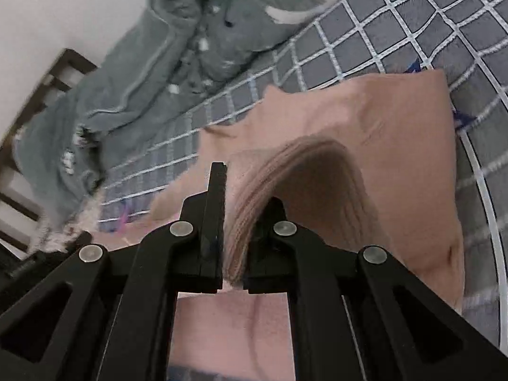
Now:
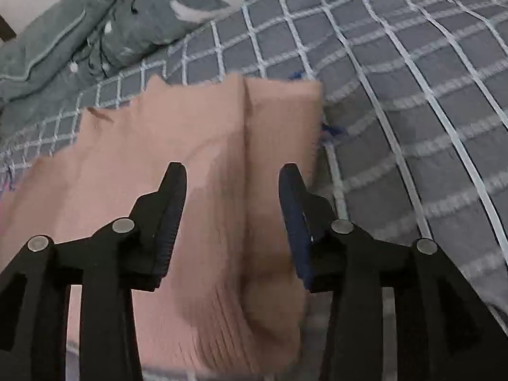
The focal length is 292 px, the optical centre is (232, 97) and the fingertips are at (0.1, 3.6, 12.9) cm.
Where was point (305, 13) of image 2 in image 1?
out of view
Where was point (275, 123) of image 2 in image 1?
[408, 118]
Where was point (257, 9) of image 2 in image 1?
[356, 2]
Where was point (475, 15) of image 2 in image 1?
out of view
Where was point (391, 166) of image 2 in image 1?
out of view
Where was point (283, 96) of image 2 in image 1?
[409, 89]
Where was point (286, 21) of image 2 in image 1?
[390, 10]
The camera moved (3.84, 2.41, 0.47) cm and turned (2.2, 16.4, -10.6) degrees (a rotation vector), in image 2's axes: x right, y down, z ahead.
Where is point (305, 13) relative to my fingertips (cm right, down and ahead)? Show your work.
In image 1: out of view, so can't triangulate
Depth by eye ≈ 28.7 cm
Right of the camera ≈ 7.6 cm
Down from the camera ≈ -8.7 cm
Offset = (right, down, depth) - fingertips = (7.6, -8.7, 28.7) - (0.1, 3.6, 12.9) = (7.5, -12.3, 15.8) cm
Would the fingertips close on that exact spot? no
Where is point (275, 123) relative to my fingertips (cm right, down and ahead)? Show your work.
In image 1: (408, 118)
Lens distortion: too large to triangulate
Depth by eye ≈ 19.4 cm
Right of the camera = (x - centre x) × depth / focal length = (275 - 232) × 19.4 / 292 = 2.9 cm
Down from the camera = (y - centre y) × depth / focal length = (123 - 97) × 19.4 / 292 = 1.7 cm
Offset = (right, down, depth) - fingertips = (2.9, 1.7, 19.4) - (0.1, 3.6, 12.9) = (2.8, -1.9, 6.5) cm
Would the fingertips close on that exact spot? no
